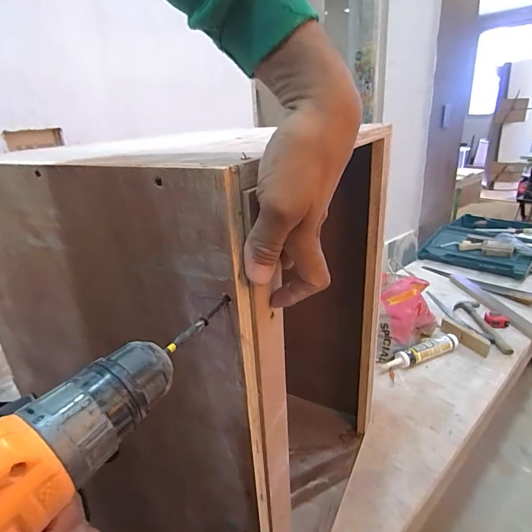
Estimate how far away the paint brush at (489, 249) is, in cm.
167.8
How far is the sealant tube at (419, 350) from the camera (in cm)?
111.3
